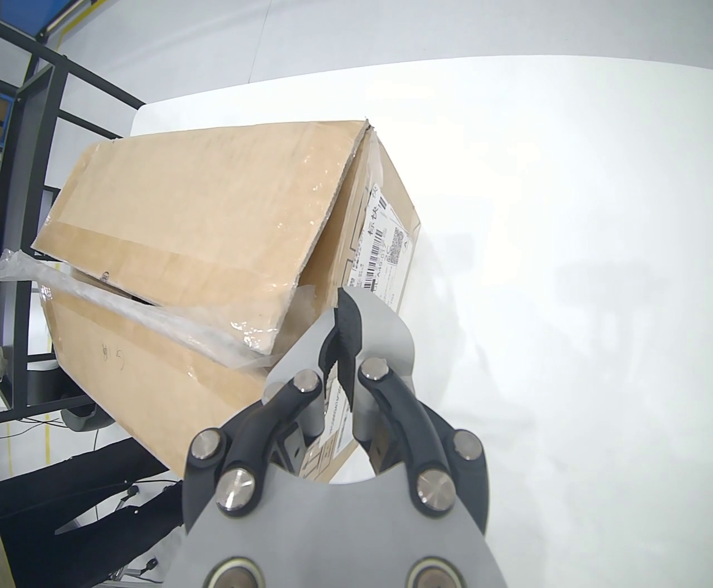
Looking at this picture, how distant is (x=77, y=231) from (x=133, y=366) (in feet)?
0.405

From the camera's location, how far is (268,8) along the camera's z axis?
1163 mm

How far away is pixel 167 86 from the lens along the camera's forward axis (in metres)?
1.394

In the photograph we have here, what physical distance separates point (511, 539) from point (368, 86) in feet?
1.599

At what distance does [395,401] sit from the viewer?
75 millimetres

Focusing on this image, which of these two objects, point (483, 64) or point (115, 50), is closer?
point (483, 64)

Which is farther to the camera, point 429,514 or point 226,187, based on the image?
point 226,187

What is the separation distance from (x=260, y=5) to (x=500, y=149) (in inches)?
65.81

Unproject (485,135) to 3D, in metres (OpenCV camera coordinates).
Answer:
(0.133, -0.151, 0.249)

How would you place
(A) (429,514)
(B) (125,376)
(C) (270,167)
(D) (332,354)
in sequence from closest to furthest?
(A) (429,514), (D) (332,354), (C) (270,167), (B) (125,376)

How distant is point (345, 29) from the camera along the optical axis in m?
1.004

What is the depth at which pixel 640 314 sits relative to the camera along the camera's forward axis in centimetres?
19.8

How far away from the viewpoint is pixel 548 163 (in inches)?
8.94

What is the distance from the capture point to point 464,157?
0.257m

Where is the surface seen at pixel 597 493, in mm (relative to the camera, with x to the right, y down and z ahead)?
(211, 170, 205)

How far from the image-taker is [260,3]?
1186mm

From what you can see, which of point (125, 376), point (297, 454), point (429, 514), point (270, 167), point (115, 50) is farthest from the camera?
point (115, 50)

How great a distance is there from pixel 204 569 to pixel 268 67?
1540 millimetres

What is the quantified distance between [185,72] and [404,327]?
1.935m

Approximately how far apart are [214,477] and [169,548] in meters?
1.779

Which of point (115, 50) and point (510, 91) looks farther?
point (115, 50)

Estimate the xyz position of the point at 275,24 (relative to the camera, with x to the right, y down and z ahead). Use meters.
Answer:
(-0.331, -1.222, 1.138)

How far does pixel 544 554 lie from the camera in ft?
0.715
